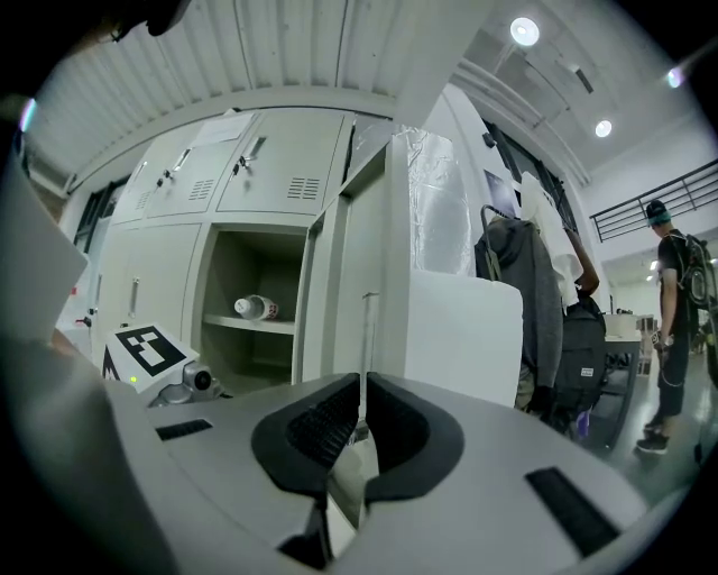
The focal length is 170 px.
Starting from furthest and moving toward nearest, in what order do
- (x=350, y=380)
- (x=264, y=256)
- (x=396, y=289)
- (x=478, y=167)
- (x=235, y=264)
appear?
(x=478, y=167), (x=264, y=256), (x=235, y=264), (x=396, y=289), (x=350, y=380)

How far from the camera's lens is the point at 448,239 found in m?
0.473

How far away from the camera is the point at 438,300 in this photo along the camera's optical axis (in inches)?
12.24

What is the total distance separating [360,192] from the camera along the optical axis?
201mm

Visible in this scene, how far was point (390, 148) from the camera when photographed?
0.451ft

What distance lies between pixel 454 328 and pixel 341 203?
30.4 centimetres

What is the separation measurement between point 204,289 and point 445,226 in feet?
2.189

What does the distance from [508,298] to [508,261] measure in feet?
1.600

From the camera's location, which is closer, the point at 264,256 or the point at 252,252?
the point at 252,252

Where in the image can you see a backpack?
[580, 362]

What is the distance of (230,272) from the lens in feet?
1.362

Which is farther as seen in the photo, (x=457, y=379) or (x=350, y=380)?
(x=457, y=379)

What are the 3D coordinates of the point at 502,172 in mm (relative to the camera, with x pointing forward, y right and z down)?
(1201, 1399, -1169)

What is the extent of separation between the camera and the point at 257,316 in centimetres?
35.9

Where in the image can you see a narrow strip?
(366, 337)

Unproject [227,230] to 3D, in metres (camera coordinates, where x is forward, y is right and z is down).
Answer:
(0.328, -0.316, -0.139)

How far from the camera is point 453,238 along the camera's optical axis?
0.477m

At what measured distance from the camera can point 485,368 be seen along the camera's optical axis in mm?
316

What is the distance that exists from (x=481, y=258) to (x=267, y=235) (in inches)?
37.75
